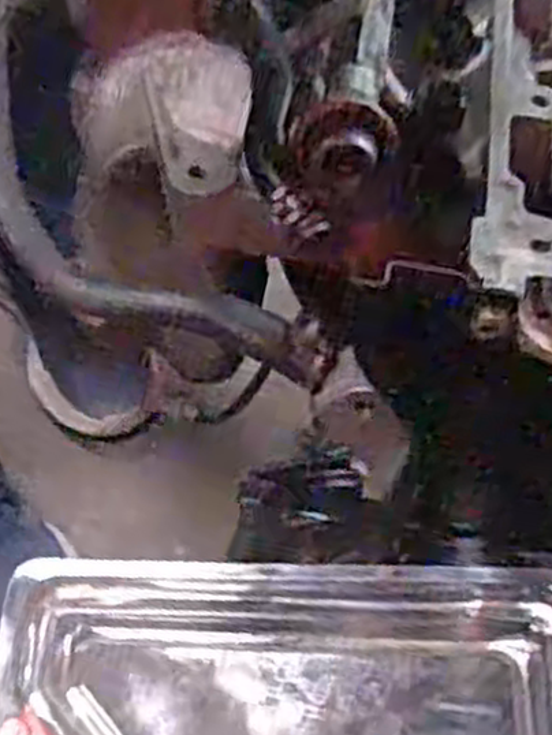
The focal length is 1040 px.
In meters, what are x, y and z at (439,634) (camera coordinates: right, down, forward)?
(0.051, 0.085, 0.329)

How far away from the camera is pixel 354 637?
0.331 metres

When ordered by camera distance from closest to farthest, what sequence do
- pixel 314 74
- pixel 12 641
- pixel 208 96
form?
pixel 12 641 → pixel 314 74 → pixel 208 96

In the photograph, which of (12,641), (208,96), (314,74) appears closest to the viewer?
(12,641)

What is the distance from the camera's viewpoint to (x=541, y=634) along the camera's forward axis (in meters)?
0.322

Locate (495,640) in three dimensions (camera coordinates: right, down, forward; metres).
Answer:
(0.068, 0.086, 0.326)

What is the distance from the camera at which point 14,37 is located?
475 mm

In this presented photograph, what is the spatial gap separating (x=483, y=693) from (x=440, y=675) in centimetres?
1.3

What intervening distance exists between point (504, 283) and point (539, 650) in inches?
4.49

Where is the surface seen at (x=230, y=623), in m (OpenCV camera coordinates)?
(-0.015, 0.083, 0.331)

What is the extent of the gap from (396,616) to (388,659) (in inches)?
0.55

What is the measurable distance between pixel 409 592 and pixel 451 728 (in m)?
0.044

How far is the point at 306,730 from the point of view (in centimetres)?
31.7

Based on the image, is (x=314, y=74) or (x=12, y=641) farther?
(x=314, y=74)

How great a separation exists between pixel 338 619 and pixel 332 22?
0.724ft

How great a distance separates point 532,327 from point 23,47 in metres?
0.264

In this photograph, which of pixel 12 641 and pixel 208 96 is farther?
pixel 208 96

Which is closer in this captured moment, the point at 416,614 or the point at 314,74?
the point at 416,614

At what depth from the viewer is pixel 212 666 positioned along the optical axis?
0.324 meters

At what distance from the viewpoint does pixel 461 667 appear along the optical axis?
0.324m

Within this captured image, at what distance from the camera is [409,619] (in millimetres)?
332

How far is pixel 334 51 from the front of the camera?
1.305 ft

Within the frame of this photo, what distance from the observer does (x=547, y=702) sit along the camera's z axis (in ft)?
1.028
